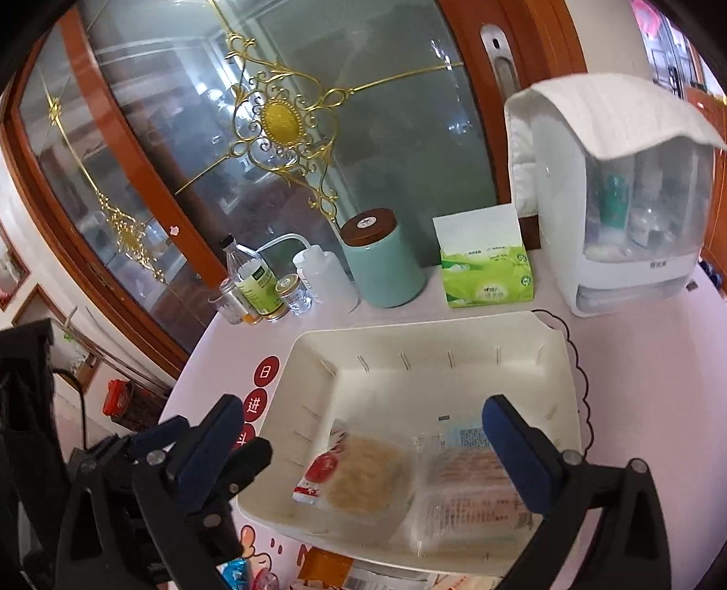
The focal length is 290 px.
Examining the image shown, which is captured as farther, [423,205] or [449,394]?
[423,205]

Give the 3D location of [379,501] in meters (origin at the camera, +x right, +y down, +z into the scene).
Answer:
(0.015, 0.187, 0.208)

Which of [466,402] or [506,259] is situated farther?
[506,259]

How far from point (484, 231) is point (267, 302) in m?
0.41

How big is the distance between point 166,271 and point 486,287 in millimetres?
855

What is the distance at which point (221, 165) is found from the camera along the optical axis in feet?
1.45

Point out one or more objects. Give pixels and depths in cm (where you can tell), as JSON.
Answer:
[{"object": "green-and-white tissue pack", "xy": [487, 278], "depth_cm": 35.5}, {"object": "mint-green canister", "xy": [385, 268], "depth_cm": 41.3}, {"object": "pale pink desk", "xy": [640, 412]}, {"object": "cream-white bin", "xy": [566, 379], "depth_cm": 19.6}]

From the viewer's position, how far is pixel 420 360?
343 millimetres

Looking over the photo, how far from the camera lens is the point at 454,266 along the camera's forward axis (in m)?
0.38

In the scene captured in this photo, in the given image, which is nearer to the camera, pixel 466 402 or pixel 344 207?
pixel 466 402

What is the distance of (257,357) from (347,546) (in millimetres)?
390

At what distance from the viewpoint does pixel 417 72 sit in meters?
0.31

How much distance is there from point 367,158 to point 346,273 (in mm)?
196

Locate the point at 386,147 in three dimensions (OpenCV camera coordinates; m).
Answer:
(0.036, -0.233, 0.402)

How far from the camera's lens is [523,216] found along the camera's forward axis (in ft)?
1.20

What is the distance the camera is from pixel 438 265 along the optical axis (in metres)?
0.49

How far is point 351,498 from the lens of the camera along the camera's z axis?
0.697ft

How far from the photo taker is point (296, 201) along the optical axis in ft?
1.60
